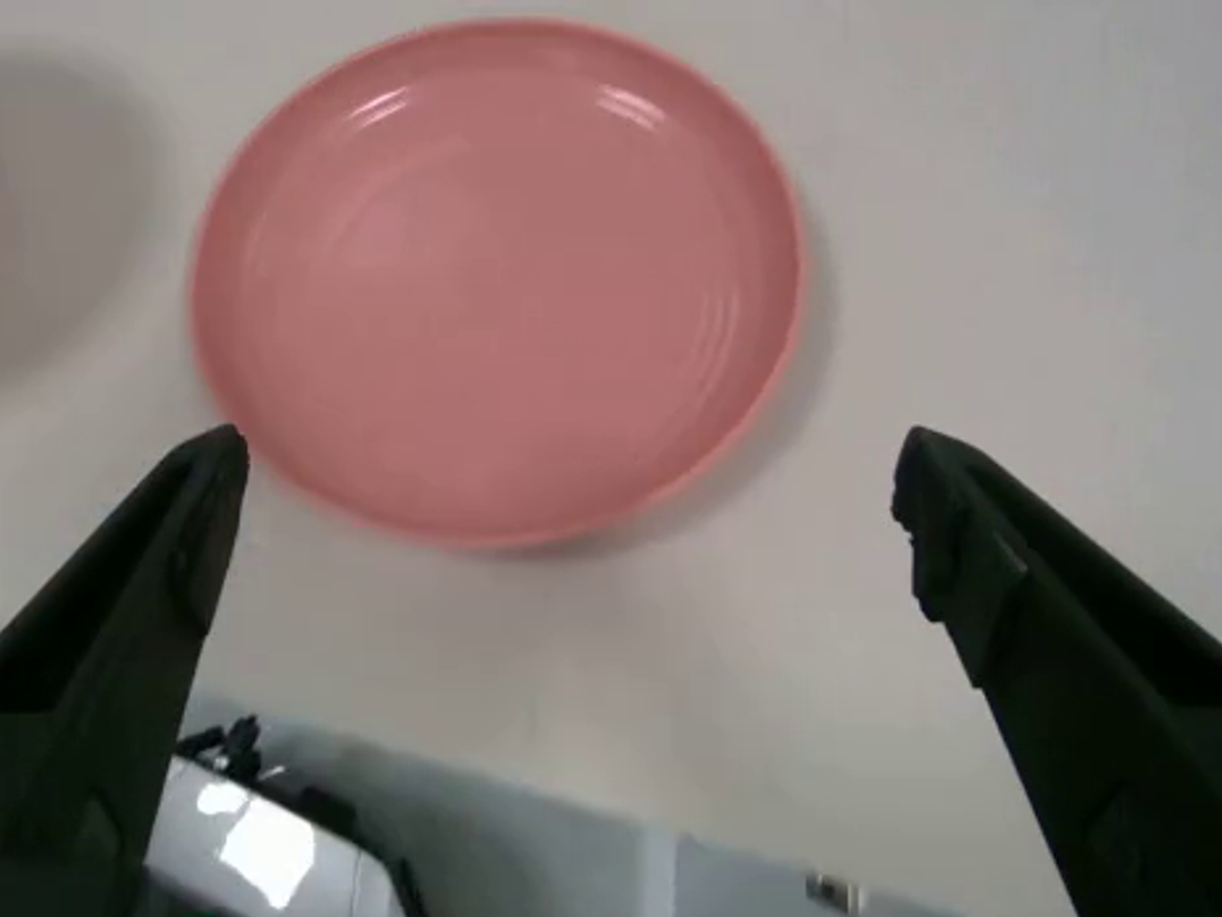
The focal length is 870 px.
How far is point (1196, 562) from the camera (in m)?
0.209
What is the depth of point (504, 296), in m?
0.255
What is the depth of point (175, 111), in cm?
29.1
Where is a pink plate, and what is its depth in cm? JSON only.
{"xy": [501, 254], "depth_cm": 25.9}
